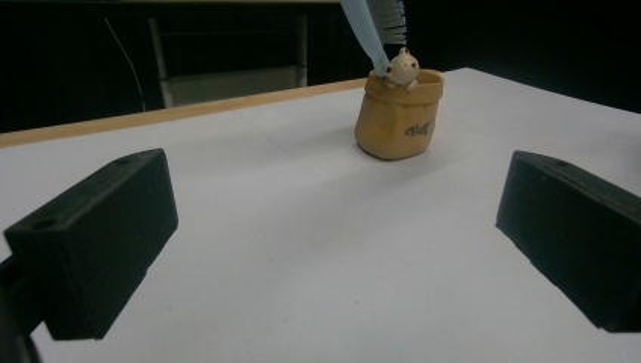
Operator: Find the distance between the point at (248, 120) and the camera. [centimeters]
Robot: 41.3cm
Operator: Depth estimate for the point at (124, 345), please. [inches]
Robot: 6.4in
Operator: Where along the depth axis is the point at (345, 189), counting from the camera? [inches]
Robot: 11.4in
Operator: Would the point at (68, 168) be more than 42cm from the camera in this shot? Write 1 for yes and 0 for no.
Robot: 0
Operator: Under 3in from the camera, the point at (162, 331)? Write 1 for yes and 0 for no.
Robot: 0
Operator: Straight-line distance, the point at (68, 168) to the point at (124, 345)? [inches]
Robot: 8.2in
